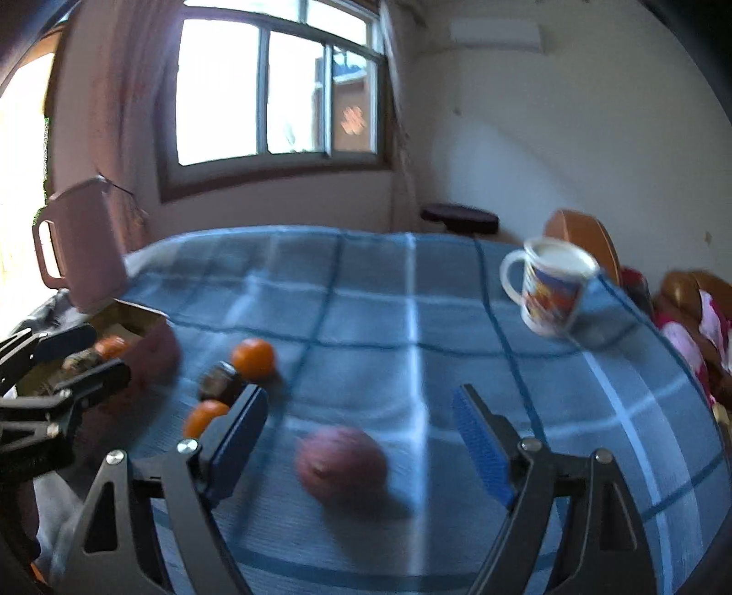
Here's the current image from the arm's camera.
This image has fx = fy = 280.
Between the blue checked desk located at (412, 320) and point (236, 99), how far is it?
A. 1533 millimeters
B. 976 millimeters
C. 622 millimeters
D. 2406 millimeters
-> A. 1533 millimeters
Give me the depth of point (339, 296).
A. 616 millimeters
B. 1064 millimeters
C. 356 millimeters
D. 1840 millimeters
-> C. 356 millimeters
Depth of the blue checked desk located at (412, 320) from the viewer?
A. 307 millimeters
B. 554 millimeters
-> A. 307 millimeters
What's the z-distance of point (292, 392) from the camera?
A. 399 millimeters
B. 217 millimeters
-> B. 217 millimeters
